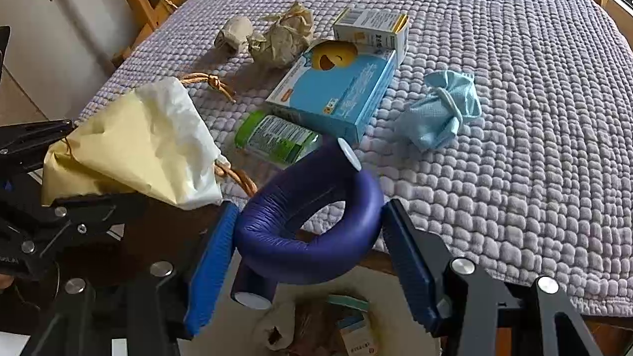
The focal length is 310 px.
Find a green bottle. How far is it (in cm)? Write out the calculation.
Location: (278, 138)
Edge pixels: (268, 161), (285, 120)
Apparent size = √((285 - 268)² + (161 - 120)²) = 44 px
Real size ≈ 3.1 cm
Depth = focal length × real size / apparent size = 310 × 3.1 / 44 = 21.8 cm
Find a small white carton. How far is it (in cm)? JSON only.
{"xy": [370, 30], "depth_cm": 22.2}
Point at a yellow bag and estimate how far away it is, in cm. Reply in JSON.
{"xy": [126, 147], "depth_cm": 16.7}
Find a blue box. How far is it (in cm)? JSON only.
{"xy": [337, 92], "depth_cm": 20.8}
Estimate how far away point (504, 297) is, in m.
0.07
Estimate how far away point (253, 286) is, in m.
0.11
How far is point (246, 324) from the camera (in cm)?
40.7
